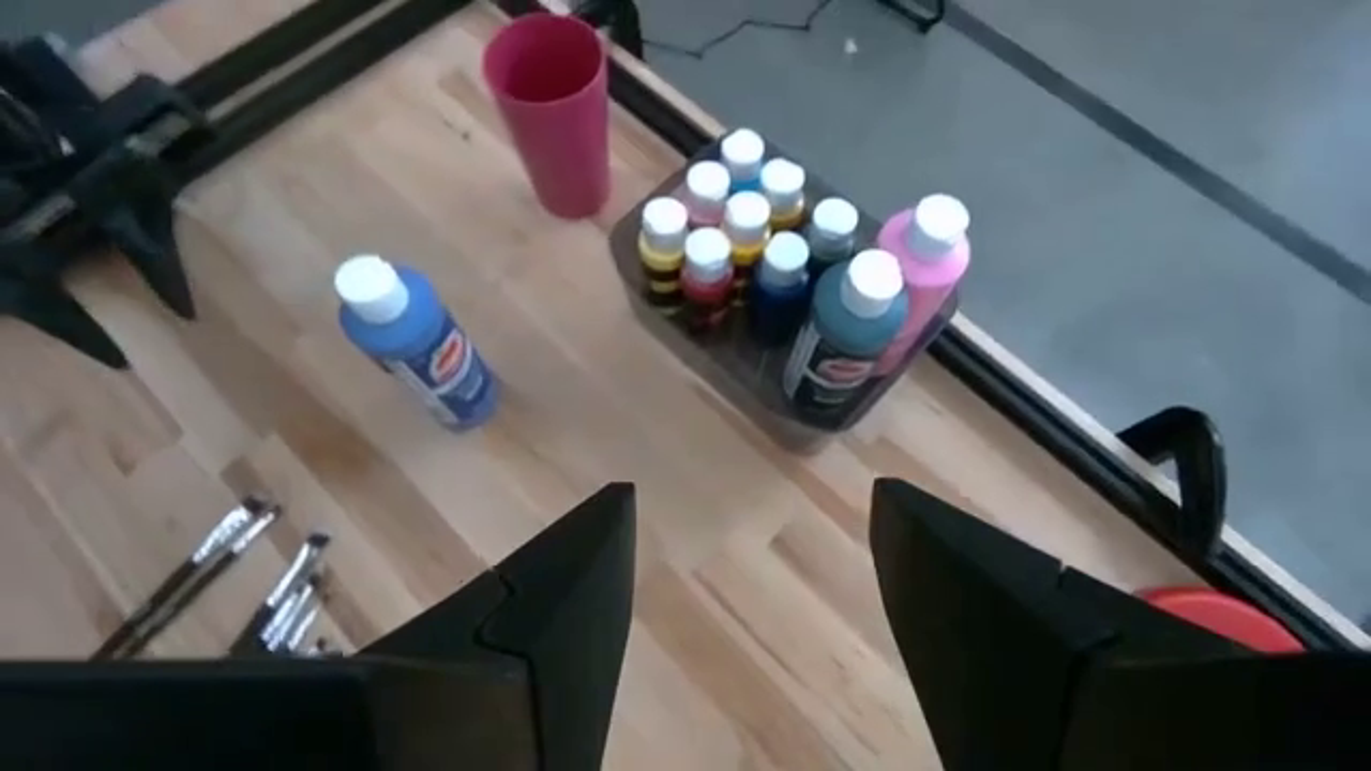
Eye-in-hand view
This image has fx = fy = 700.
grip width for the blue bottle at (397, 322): 0.045 metres
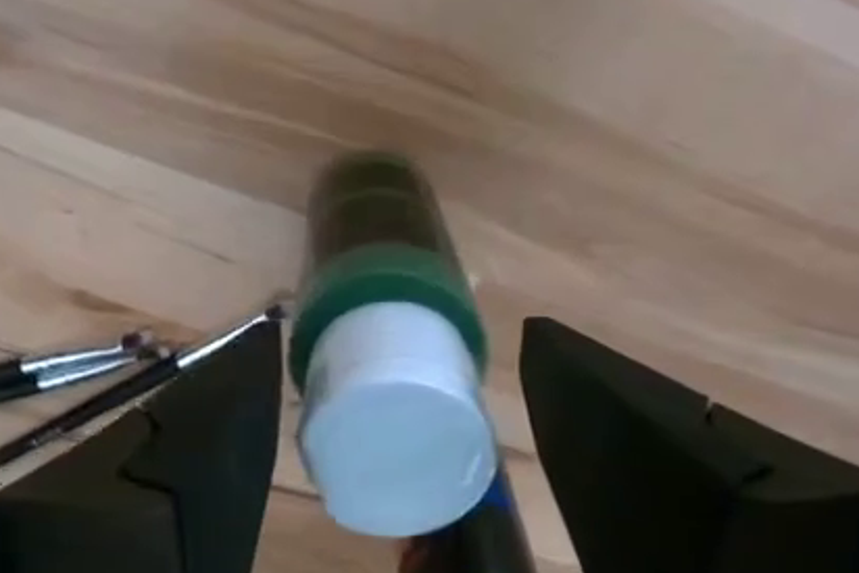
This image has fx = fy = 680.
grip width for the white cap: 0.025 metres
